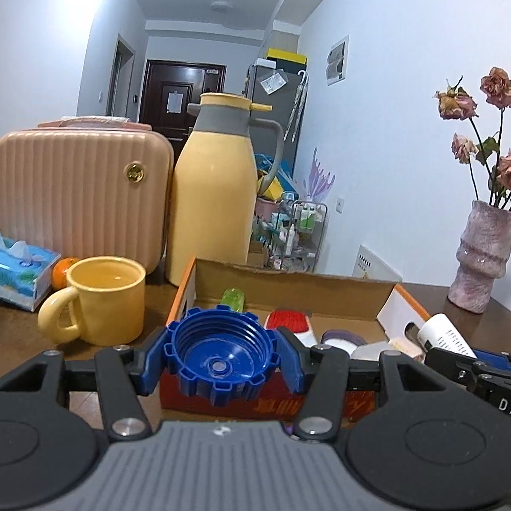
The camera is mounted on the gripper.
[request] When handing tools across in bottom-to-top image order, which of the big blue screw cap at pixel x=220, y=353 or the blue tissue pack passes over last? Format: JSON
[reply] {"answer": "the blue tissue pack"}
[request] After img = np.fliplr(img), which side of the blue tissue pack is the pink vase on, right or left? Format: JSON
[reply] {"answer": "left"}
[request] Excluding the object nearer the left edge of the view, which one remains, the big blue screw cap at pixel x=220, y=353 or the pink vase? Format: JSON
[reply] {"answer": "the pink vase"}
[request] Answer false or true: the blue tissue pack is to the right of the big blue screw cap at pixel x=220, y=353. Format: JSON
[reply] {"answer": "false"}
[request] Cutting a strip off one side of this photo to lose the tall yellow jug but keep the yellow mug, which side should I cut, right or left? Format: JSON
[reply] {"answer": "right"}
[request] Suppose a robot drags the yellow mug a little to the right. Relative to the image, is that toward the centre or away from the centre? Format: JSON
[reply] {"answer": "toward the centre"}
